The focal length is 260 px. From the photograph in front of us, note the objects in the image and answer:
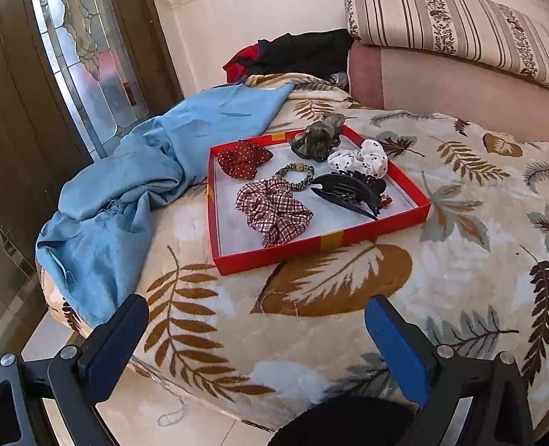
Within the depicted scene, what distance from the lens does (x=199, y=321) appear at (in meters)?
0.24

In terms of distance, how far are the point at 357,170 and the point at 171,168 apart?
28.4 centimetres

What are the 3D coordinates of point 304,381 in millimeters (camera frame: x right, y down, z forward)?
(28, 139, 193)

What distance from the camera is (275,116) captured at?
590mm

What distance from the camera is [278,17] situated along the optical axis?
2.541 feet

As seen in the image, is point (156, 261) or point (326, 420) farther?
point (156, 261)

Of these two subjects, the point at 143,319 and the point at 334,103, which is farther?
the point at 334,103

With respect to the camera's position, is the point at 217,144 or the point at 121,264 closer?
the point at 121,264

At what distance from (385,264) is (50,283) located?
560 millimetres

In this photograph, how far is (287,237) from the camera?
0.28 meters

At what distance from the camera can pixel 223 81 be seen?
109.7 cm

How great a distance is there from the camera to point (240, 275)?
0.865 ft

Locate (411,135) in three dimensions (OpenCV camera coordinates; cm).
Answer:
(29.1, -18.2, 45.9)

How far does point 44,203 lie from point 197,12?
105.9 cm

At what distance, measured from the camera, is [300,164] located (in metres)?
0.38

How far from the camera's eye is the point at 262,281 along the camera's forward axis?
0.840 feet

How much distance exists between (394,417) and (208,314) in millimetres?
200

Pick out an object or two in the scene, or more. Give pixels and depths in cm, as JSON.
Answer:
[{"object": "bed", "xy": [343, 318], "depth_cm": 21.4}, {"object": "plaid scrunchie", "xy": [274, 210], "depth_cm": 28.2}, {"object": "blue cloth", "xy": [126, 202], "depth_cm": 33.8}, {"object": "red dotted scrunchie", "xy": [244, 158], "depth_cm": 36.9}, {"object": "red tray", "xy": [326, 241], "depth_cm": 26.1}, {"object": "leaf-print blanket", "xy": [467, 277], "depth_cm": 21.7}]
